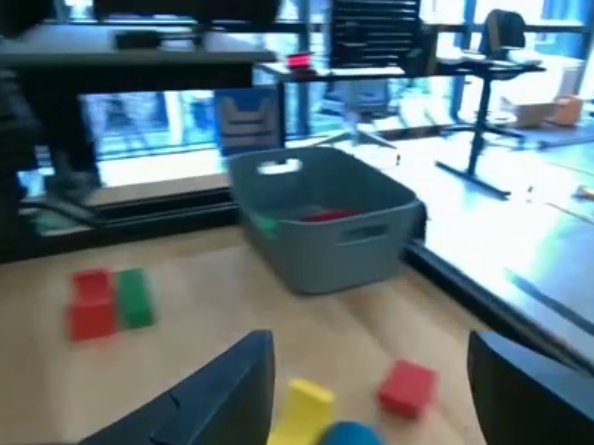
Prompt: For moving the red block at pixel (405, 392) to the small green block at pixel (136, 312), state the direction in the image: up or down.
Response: Up.

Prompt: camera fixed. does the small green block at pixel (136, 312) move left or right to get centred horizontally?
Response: Right.

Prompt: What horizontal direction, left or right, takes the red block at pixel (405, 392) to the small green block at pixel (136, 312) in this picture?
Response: Left.

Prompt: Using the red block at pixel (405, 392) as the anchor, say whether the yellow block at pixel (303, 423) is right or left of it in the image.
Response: Left.

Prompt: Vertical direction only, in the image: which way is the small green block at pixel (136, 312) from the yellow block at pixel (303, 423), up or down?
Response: Up.

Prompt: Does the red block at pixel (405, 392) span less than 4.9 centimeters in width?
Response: Yes.

